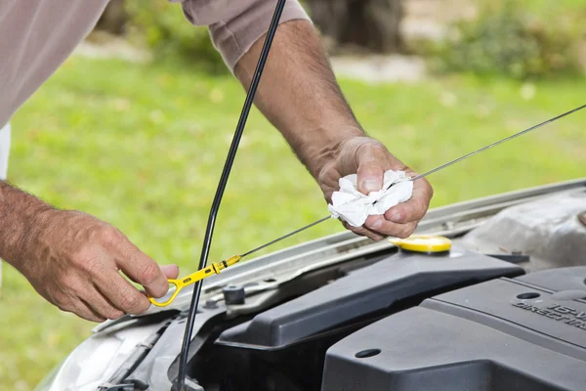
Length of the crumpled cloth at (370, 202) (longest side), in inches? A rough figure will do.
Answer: ~4 in
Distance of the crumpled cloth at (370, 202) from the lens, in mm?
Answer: ~1367 mm
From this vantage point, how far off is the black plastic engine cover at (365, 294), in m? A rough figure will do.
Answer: ~1.46 m
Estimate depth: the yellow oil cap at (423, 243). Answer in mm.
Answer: ~1568 mm
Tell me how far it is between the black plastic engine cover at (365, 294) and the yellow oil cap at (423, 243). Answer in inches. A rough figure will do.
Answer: ~6 in
